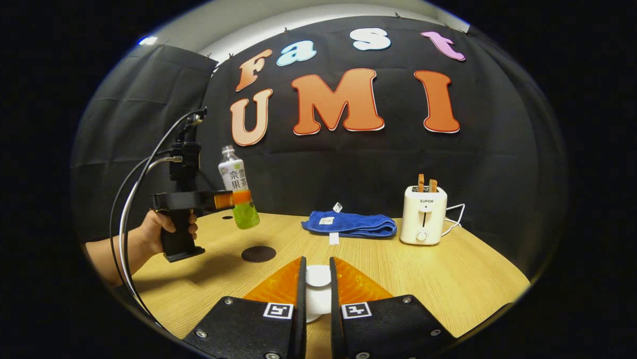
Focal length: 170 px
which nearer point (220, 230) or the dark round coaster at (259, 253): The dark round coaster at (259, 253)
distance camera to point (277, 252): 39.3 centimeters
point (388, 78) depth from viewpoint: 49.5 centimeters
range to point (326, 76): 59.5 centimeters
